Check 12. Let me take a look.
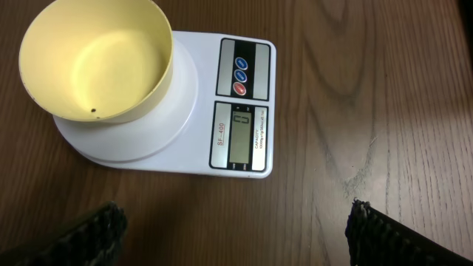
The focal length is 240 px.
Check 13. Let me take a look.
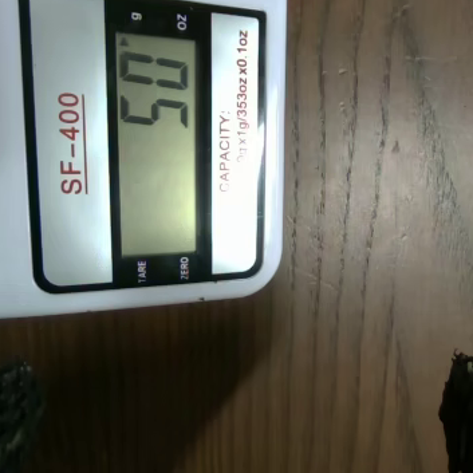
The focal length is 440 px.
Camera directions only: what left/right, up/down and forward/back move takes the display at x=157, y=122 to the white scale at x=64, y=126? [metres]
Left by 0.019 meters / down by 0.003 meters / back by 0.007 meters

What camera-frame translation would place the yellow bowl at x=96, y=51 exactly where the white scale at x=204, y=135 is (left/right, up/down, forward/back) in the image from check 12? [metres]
Right by 0.103 meters / down by 0.081 meters / forward by 0.007 meters

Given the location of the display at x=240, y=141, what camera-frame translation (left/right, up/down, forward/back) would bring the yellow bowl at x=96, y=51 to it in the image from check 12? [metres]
Right by 0.139 meters / down by 0.087 meters / forward by 0.010 meters

